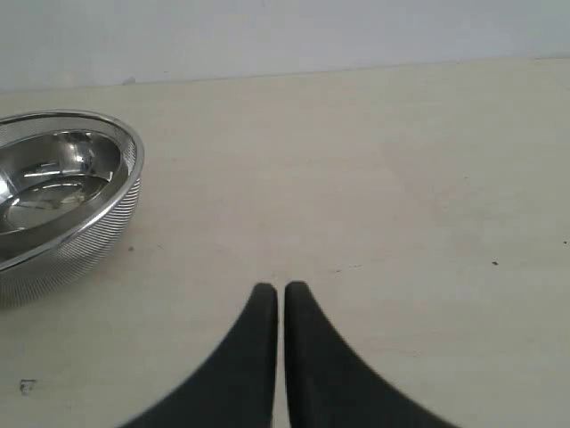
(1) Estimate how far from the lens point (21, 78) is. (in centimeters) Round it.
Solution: Somewhere near 66 cm.
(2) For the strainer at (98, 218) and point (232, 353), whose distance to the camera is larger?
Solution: The strainer at (98, 218) is the more distant one.
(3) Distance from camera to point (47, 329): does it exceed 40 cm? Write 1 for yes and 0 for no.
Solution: 0
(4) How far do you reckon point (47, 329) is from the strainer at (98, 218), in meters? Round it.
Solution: I get 0.08 m.
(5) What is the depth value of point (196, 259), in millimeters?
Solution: About 350 mm.
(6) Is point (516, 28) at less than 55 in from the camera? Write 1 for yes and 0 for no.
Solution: 1
